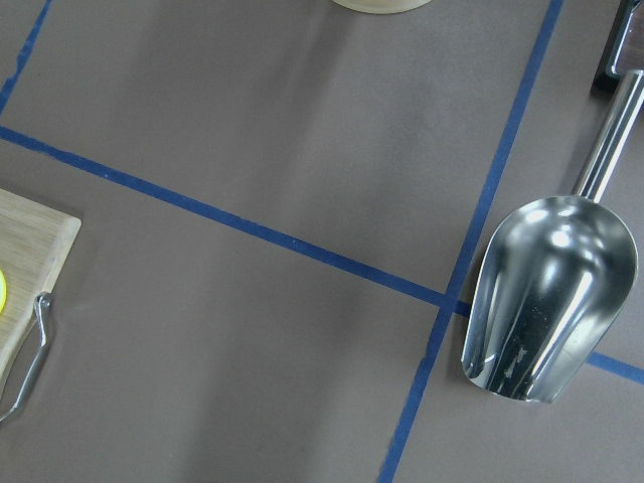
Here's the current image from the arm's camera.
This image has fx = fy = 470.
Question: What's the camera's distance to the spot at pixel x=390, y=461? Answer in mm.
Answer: 332 millimeters

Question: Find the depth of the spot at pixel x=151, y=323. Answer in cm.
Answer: 35.4 centimeters

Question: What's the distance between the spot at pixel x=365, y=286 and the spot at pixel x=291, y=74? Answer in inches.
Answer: 7.1 inches

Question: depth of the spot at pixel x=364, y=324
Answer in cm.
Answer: 34.6 centimeters

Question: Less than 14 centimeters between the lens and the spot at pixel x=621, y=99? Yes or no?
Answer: no

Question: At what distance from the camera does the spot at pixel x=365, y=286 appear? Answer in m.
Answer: 0.350 meters

